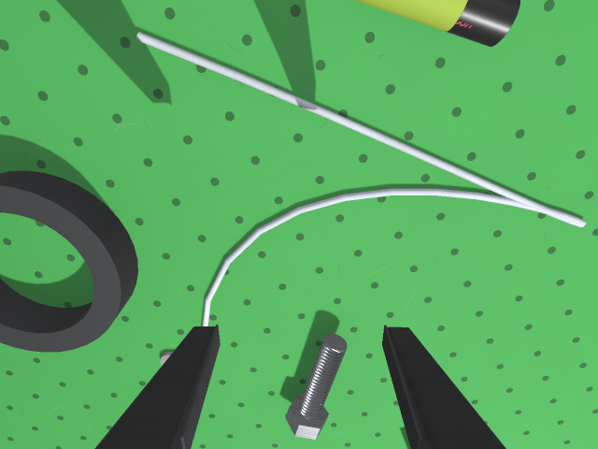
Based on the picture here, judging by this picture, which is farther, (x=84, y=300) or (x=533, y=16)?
(x=84, y=300)

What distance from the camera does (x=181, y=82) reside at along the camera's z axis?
0.181 meters

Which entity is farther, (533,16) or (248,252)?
(248,252)

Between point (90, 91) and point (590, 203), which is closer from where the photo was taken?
point (90, 91)

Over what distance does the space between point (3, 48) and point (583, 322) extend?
363mm

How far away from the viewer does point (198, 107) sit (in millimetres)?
186

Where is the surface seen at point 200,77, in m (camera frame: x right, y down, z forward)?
(-0.048, -0.072, 0.180)

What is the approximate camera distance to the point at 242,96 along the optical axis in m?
0.184

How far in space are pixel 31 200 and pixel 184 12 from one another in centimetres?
11.6

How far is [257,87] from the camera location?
0.179 metres

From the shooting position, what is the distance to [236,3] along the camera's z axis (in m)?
0.167

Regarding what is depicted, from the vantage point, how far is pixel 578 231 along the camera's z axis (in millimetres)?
214

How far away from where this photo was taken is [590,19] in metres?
0.169

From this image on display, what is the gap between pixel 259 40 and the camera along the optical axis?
17.3cm

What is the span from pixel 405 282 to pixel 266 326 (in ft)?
0.306

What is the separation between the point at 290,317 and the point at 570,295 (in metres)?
0.177

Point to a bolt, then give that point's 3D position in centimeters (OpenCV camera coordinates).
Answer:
(317, 390), at (1.2, 10.8, 24.1)

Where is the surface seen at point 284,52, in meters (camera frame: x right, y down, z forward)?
(-0.007, -0.081, 0.175)
